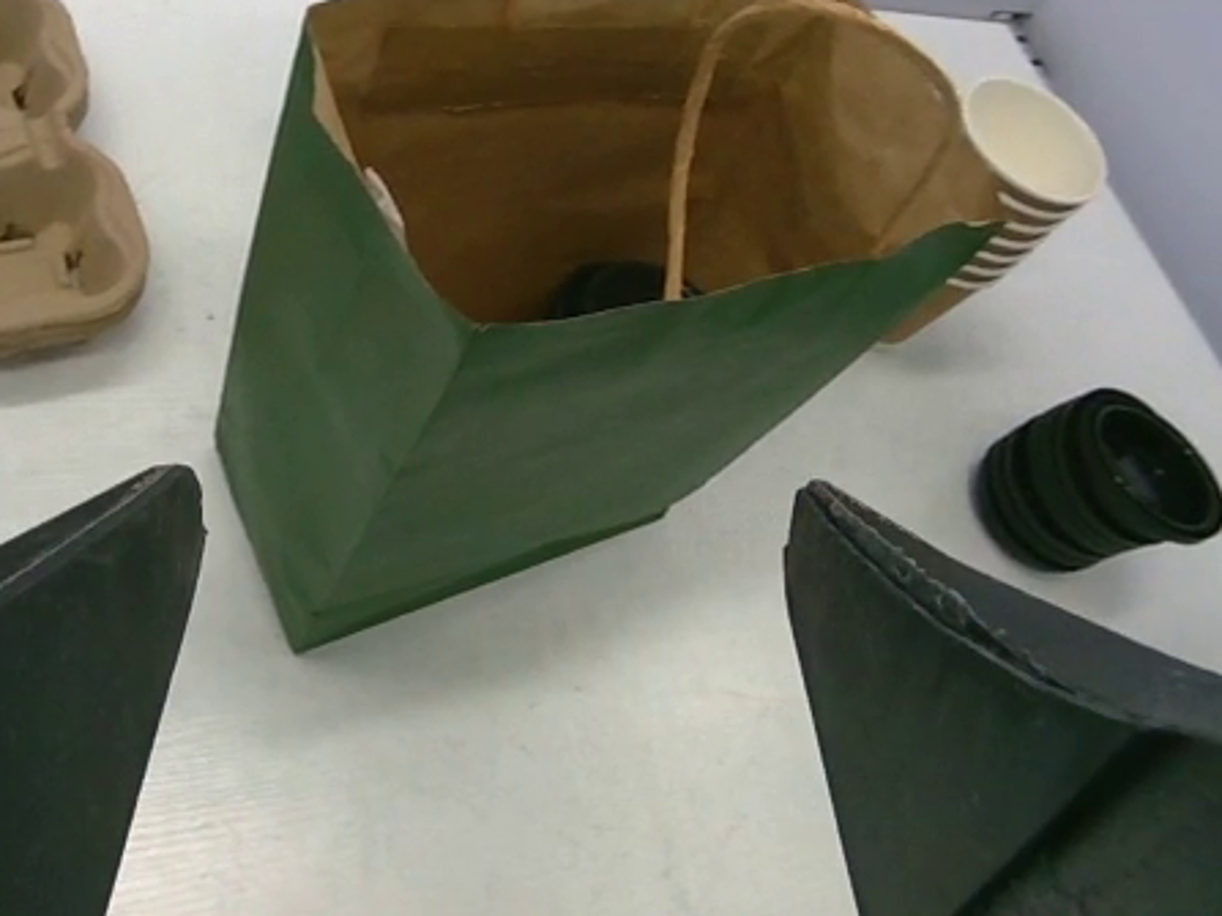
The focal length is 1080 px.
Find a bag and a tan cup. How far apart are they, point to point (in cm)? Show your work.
Bag: pixel (425, 438), depth ≈ 30.7 cm
Tan cup: pixel (1042, 157), depth ≈ 58.4 cm
Offset across the image ≈ 34.0 cm
Depth offset = 58.4 - 30.7 = 27.7 cm
Distance = √(offset across the image² + depth offset²) = √(34.0² + 27.7²) = 43.9 cm
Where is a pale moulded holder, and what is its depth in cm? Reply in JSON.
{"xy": [12, 225], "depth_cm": 50.8}
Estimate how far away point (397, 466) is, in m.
0.32
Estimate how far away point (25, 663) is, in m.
0.10
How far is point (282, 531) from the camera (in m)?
0.43
